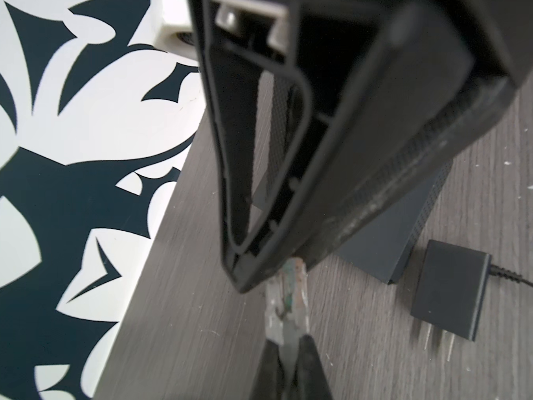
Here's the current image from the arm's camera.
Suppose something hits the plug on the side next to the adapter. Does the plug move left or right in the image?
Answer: Left.
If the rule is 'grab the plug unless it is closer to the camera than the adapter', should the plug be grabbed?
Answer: No.
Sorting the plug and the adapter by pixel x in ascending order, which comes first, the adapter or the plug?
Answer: The plug.
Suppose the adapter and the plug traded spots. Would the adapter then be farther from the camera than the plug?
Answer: No.
